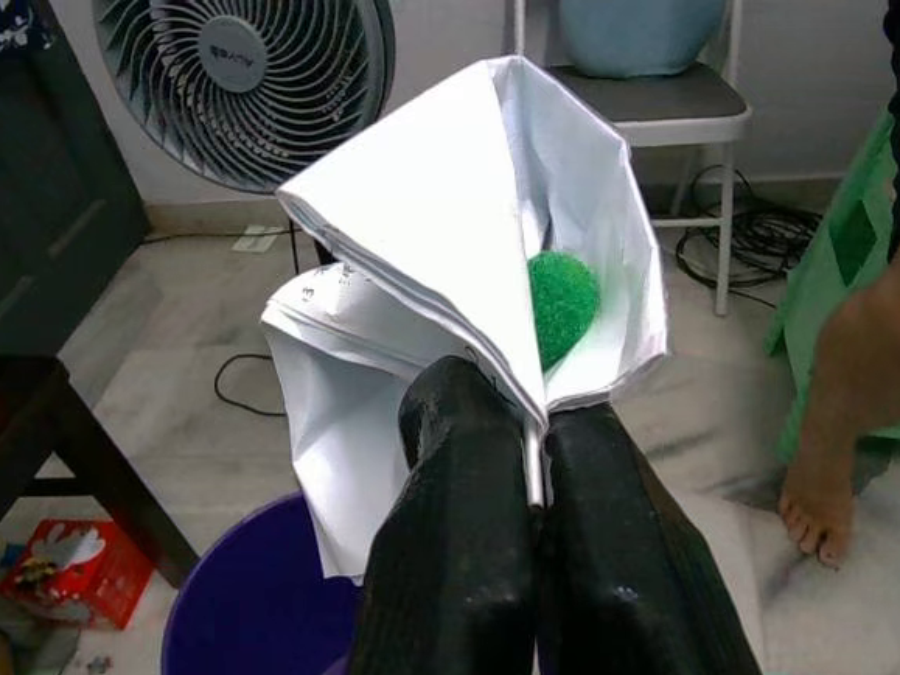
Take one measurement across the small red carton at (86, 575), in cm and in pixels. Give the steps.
Real size ≈ 16.7 cm
Opposite edges: (27, 545), (138, 601)
Size in the image = √((138 - 27)² + (601 - 545)²) = 124 px
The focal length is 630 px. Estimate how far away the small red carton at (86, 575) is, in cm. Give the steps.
Distance from the camera = focal length × real size / size in the image = 630 × 16.7 / 124 = 84.8 cm
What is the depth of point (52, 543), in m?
0.874
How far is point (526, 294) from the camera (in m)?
0.086
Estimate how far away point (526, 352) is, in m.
0.079
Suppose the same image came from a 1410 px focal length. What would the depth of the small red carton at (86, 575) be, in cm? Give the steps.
Distance from the camera = focal length × real size / size in the image = 1410 × 16.7 / 124 = 189.9 cm
